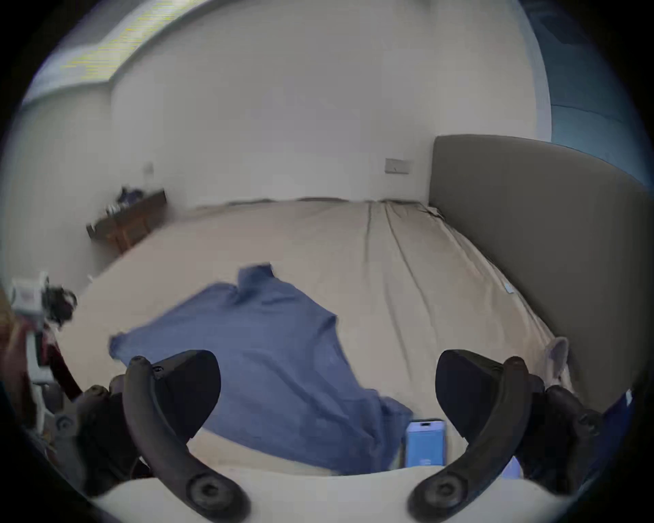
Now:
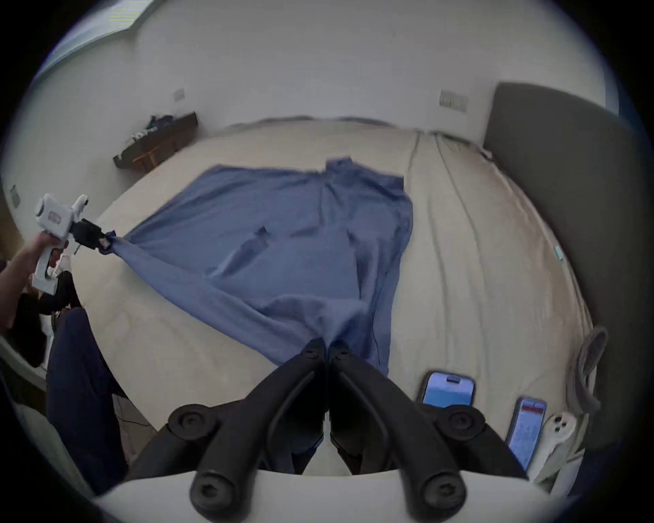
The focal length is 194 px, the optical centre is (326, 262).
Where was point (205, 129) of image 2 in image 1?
[174, 208]
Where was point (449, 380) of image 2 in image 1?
[422, 425]
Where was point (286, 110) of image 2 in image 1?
[249, 193]
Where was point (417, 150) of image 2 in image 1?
[370, 229]
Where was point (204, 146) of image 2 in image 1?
[176, 233]
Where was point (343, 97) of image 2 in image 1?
[299, 179]
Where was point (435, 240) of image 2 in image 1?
[395, 324]
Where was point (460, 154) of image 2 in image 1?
[408, 221]
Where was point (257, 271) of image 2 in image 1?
[265, 378]
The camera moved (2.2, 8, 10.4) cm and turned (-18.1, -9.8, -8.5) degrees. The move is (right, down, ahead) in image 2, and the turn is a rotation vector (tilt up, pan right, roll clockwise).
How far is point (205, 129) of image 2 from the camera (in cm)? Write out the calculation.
Match in image 1: (174, 208)
Lens distortion: too large to triangulate
Estimated depth ≈ 128.1 cm
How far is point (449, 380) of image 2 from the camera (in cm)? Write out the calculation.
Match in image 1: (422, 425)
Lens distortion: too large to triangulate
Estimated depth ≈ 17.0 cm
